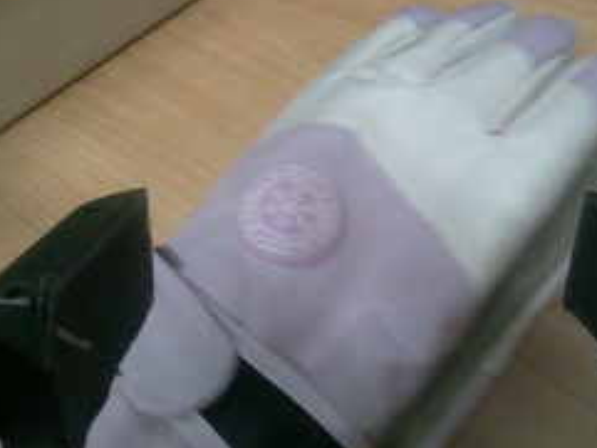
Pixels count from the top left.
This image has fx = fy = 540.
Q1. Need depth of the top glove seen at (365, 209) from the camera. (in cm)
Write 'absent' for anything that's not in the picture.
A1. Approx. 15.9 cm.

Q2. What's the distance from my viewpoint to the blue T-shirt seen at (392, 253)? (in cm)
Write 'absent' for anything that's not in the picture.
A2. absent

